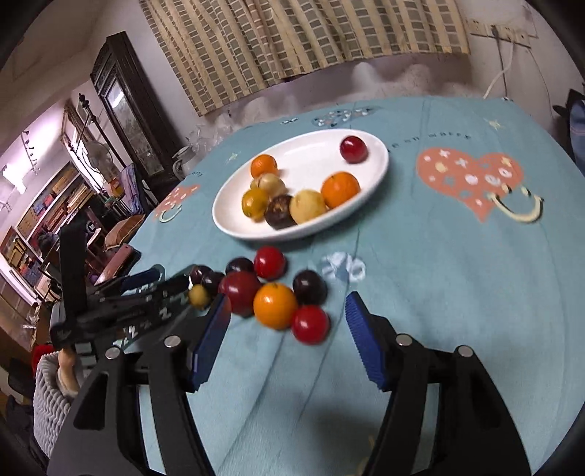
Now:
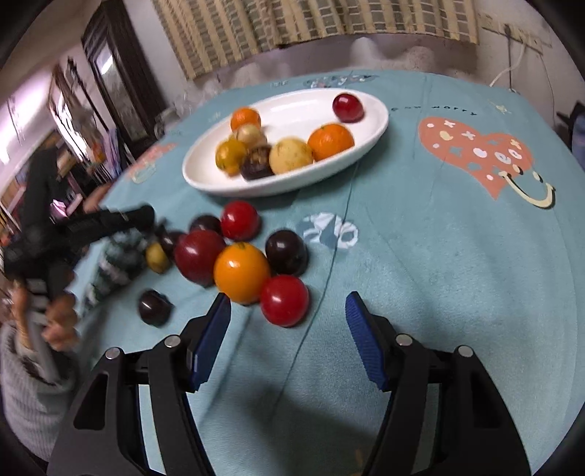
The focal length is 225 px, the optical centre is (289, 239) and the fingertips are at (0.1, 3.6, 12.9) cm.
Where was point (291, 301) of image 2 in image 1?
[314, 324]
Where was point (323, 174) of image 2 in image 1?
[335, 220]
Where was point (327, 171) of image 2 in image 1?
[338, 216]
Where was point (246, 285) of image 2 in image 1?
[279, 315]
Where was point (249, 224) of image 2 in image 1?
[278, 266]
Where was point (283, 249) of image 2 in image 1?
[307, 286]
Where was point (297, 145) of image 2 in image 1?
[312, 197]
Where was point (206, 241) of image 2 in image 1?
[245, 281]
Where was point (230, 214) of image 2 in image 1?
[262, 258]
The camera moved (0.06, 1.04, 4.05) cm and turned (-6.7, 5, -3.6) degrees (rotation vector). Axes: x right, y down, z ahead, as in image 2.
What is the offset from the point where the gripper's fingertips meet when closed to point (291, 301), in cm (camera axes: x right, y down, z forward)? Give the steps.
Match in image 1: (314, 324)
Lens distortion: small
Without the rotation = (314, 324) rotated by (6.7, -5, 3.6) degrees = (289, 295)
Shift in y = 295 − 301 = -6 px, too small to triangulate
Estimated depth ≈ 11.9 cm
Right of the camera = (x − centre x) × depth / focal length = (291 − 289) × 11.9 / 225 = 0.1 cm
Down from the camera = (y − centre y) × depth / focal length = (301 − 239) × 11.9 / 225 = 3.3 cm
Offset = (right, down, depth) − fingertips = (0.1, 3.3, 11.9) − (0.1, 3.6, 12.9) = (0.0, -0.3, -1.0) cm
Would closing now pinch that exact spot? yes
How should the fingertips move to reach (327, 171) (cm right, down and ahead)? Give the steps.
Match in image 1: (338, 216)
Lens distortion: too large to triangulate
Estimated depth ≈ 17.1 cm
Right of the camera ≈ 3.0 cm
Down from the camera ≈ -5.4 cm
Offset = (right, down, depth) − fingertips = (3.0, -5.4, 17.1) − (0.1, 3.6, 12.9) = (2.9, -9.0, 4.2) cm
Would closing now pinch that exact spot? no
